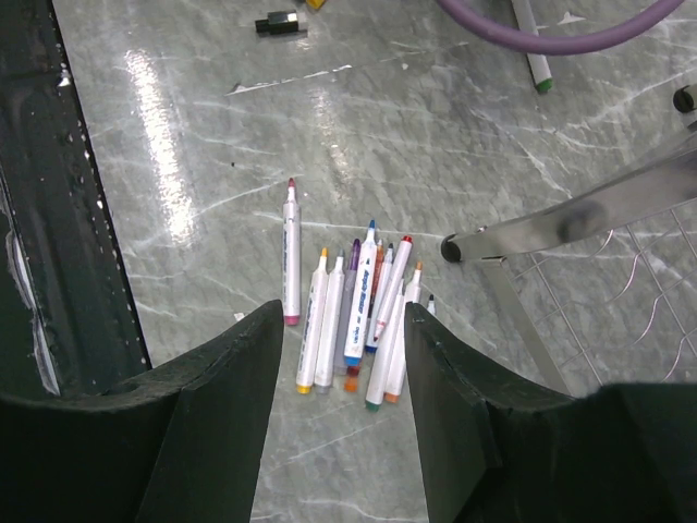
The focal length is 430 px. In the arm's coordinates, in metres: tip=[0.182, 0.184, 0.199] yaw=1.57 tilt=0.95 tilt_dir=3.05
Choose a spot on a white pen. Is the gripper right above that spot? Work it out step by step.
White pen: at (318, 288)
Where the gripper would land: (320, 298)
Error right in the image ≈ -0.002 m
Error up in the image ≈ 0.008 m
Image right, in the arm's axes = (cos(yaw), sin(yaw)) = (cos(1.57), sin(1.57)) = (0.001, 1.000)
Image up, in the arm's axes = (-sin(yaw), cos(yaw)) = (-1.000, 0.001)
Move = error right × image right + error up × image up = -0.002 × (0.001, 1.000) + 0.008 × (-1.000, 0.001) = (-0.008, -0.002) m
Goal = tip + move = (0.182, 0.184) + (-0.008, -0.002) = (0.174, 0.182) m
Length of the move = √((-0.008)² + (-0.002)²) = 0.008 m
Lined up (within 0.02 m)? 0.008 < 0.02, so yes
